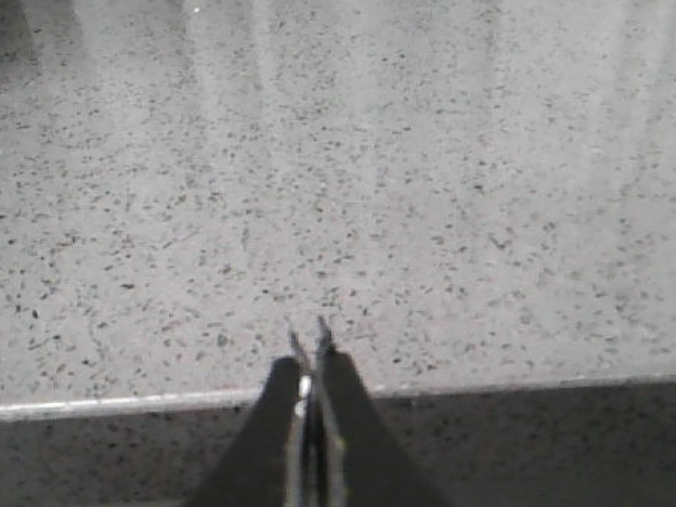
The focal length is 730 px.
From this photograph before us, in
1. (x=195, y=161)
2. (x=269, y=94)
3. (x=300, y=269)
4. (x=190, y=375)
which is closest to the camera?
(x=190, y=375)

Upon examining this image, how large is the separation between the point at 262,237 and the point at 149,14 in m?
0.181

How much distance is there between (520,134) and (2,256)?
17.0 centimetres

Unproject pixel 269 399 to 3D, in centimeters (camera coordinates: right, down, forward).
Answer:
(-0.9, 1.9, 9.8)

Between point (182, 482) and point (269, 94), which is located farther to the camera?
point (269, 94)

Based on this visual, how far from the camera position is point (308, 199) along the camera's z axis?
8.87 inches

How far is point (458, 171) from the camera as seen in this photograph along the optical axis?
23.4cm

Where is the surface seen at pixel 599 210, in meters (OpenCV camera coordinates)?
(0.077, -0.013, 0.217)

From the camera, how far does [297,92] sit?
27.7 centimetres

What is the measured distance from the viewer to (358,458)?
0.085m

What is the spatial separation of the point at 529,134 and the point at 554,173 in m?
0.023

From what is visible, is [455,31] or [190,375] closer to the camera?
[190,375]

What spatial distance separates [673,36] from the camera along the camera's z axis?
0.992 ft

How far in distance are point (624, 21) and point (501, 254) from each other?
0.557 ft

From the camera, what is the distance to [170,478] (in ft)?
0.592

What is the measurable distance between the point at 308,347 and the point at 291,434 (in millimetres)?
91

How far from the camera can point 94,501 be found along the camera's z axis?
7.26 inches

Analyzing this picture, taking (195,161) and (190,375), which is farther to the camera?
(195,161)

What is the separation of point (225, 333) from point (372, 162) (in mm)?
85

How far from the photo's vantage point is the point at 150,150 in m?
0.250

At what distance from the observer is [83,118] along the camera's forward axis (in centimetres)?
26.9

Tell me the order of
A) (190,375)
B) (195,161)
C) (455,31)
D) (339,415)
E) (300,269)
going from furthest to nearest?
1. (455,31)
2. (195,161)
3. (300,269)
4. (190,375)
5. (339,415)

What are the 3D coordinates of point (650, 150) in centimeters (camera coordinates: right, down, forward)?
(10.1, -3.3, 23.9)
